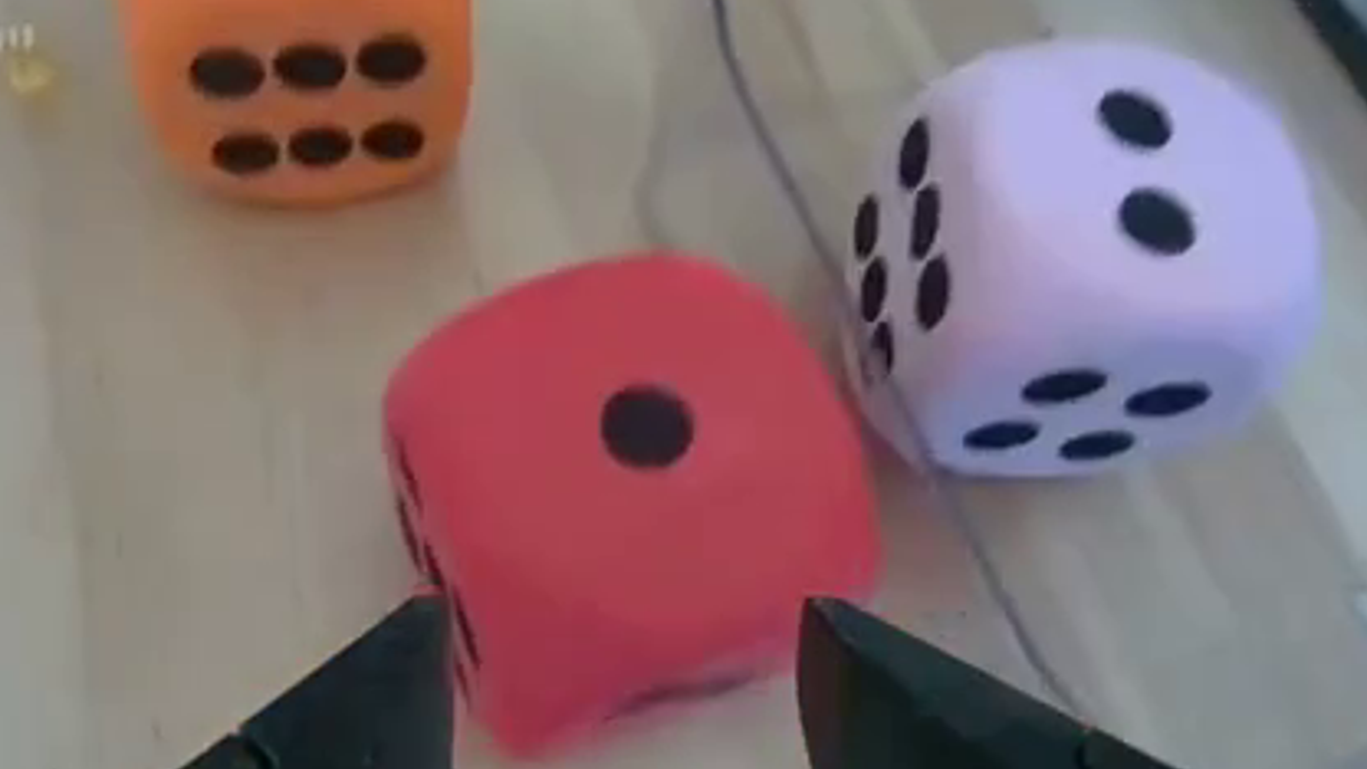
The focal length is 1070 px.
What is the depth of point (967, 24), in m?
0.354
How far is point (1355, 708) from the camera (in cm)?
27.0
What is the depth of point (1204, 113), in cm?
23.3
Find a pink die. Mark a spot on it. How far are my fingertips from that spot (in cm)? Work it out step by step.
Where the fingertips would meet: at (642, 644), depth ≈ 10.9 cm
Pink die: at (1089, 254), depth ≈ 21.9 cm
Ahead = object depth − fingertip depth = 21.9 − 10.9 = 11.0 cm
Right of the fingertips ≈ 10.3 cm
Down from the fingertips ≈ -6.1 cm
Total distance = √(ahead² + right² + down²) = √(11.0² + 10.3² + (-6.1)²) = 16.3 cm
